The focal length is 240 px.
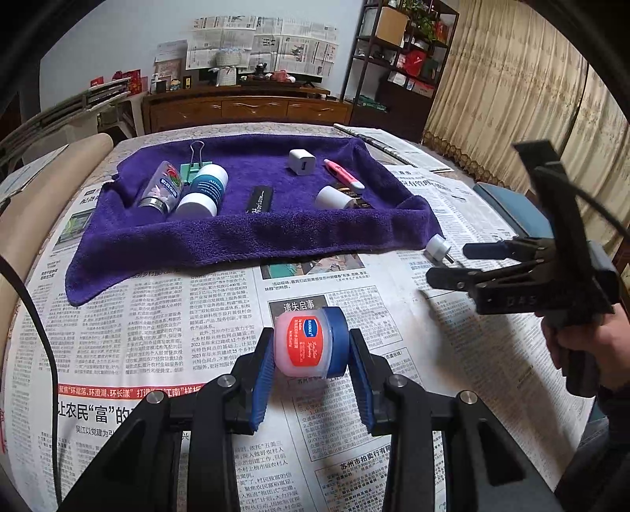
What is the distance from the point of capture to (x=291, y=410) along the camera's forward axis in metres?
0.121

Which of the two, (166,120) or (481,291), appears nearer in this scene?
(481,291)

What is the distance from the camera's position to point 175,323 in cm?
14.1

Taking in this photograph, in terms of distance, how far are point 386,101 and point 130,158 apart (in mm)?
2704

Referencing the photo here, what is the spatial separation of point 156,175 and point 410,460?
27.2cm

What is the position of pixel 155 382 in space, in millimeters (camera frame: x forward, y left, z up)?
(113, 94, -65)

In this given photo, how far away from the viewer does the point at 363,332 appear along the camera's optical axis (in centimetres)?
16.4

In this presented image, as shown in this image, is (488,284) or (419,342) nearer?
(488,284)

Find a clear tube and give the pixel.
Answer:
[162, 184]

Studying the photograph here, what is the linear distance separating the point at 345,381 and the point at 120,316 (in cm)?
16.4

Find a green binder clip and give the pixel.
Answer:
(195,167)

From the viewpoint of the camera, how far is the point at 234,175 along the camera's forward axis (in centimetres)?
27.1

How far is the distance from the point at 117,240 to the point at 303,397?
0.171 metres

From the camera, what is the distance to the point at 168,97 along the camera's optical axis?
49.85 inches

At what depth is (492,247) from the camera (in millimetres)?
201

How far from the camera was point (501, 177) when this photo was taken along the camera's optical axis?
5.318 ft

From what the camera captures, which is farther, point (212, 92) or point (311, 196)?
point (212, 92)

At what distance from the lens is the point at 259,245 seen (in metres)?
0.180

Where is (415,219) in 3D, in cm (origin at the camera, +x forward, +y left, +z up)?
(21.9, -10.3, 5.4)
